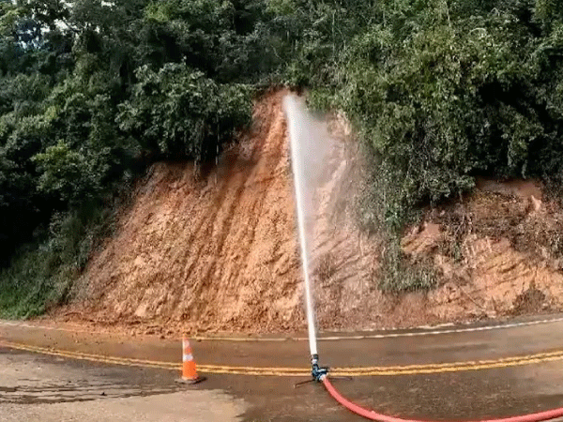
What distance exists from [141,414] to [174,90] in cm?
1106

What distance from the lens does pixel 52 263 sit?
1968 centimetres

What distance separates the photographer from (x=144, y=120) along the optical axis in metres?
18.5

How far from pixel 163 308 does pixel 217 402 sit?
7.97 m

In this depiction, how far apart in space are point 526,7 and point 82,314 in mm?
13546

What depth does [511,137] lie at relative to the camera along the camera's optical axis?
1424 centimetres

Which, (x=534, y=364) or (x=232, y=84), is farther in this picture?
(x=232, y=84)

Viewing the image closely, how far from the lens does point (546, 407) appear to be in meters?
6.59

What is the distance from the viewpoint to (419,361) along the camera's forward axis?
9522mm

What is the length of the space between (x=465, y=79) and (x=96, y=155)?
1055 centimetres

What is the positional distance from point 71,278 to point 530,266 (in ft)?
40.1

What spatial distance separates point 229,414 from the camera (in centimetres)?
762

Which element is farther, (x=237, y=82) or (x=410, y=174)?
(x=237, y=82)

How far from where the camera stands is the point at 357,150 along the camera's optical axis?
16475mm

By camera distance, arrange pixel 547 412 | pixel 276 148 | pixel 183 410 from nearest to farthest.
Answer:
pixel 547 412 < pixel 183 410 < pixel 276 148

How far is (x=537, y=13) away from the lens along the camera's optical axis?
1499cm

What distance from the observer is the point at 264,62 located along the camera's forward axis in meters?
20.2

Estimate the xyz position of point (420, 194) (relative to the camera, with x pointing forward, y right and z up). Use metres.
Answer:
(14.73, 3.14, 0.37)

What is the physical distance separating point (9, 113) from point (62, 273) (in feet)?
23.1

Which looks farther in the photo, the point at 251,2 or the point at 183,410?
the point at 251,2

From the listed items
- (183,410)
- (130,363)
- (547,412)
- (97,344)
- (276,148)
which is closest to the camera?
(547,412)

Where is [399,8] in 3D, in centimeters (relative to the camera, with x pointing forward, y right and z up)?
(1739, 313, 537)

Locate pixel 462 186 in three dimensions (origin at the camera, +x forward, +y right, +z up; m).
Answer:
(14.43, 3.99, 0.55)
